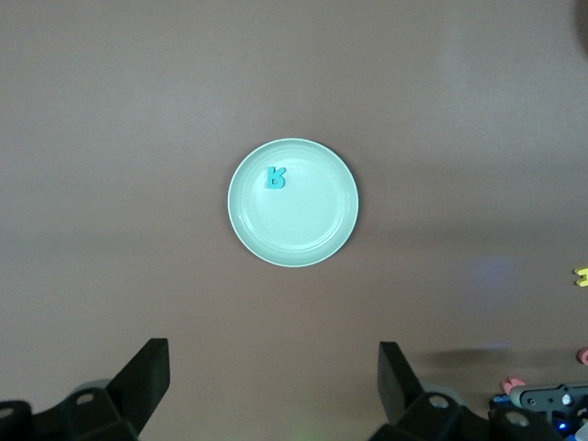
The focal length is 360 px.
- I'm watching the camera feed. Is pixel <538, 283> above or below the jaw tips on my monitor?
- In the image, pixel <538, 283> is above the jaw tips.
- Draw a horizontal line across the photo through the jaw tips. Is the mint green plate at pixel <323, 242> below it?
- No.
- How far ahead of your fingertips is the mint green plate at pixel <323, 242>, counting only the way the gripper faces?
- Approximately 40.7 cm.
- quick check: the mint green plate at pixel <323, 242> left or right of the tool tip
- Right for the mint green plate at pixel <323, 242>.
